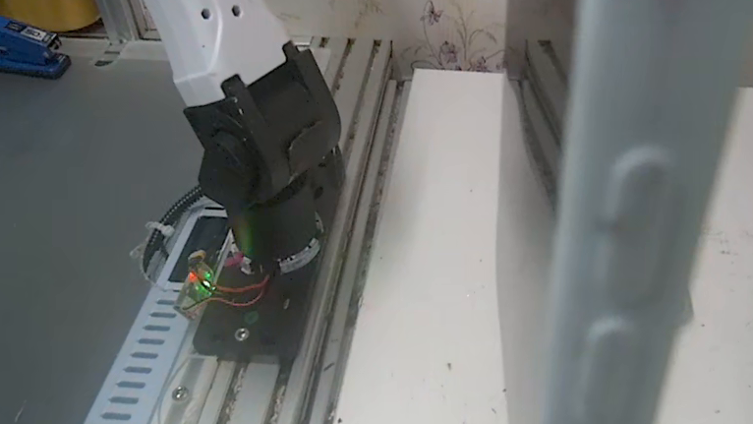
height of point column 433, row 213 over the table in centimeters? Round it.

0 centimetres

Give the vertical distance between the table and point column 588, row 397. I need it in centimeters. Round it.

32 centimetres

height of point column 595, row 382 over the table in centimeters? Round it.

32 centimetres

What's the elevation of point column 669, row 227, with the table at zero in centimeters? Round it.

34 centimetres

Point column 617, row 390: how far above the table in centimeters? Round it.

32 centimetres

